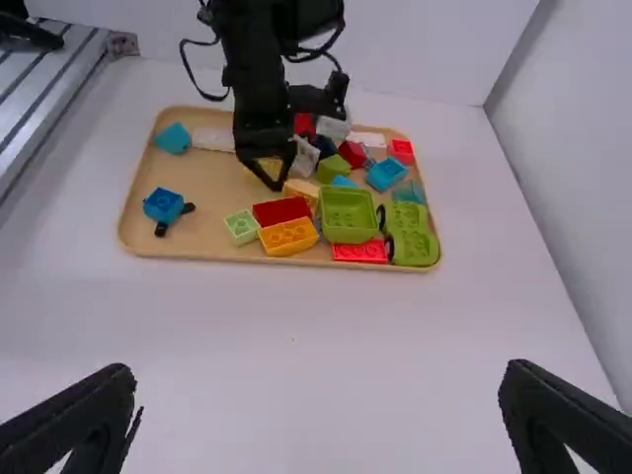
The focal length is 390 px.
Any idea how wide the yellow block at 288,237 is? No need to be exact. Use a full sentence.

The breadth of the yellow block at 288,237 is about 37 mm.

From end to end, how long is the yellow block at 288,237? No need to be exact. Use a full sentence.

The span of the yellow block at 288,237 along its longest direction is 63 mm.

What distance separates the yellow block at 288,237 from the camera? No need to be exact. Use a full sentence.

From where the picture was taken, the yellow block at 288,237 is about 433 mm away.

